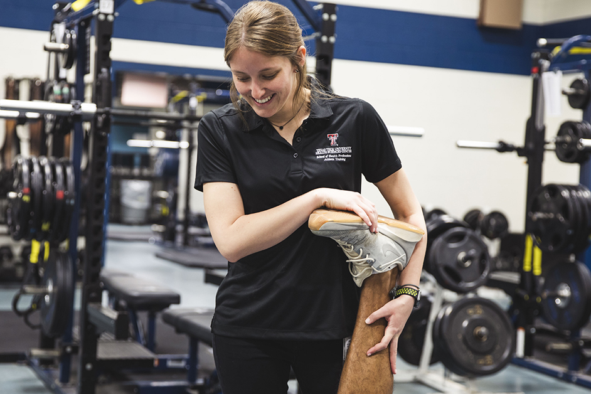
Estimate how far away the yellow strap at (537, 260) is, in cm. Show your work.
Opposite edges: (537, 245), (536, 275)
Physical size ~ 22.3 cm
Apparent size = sqrt((537 - 536)**2 + (275 - 245)**2) = 30 px
Focal length ~ 680 px
Depth = focal length * physical size / apparent size = 680 * 22.3 / 30 = 505.5 cm
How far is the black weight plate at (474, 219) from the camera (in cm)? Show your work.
Opposite edges: (465, 214), (479, 228)
Physical size ~ 22.9 cm
Apparent size = sqrt((479 - 465)**2 + (228 - 214)**2) = 20 px
Depth = focal length * physical size / apparent size = 680 * 22.9 / 20 = 778.6 cm
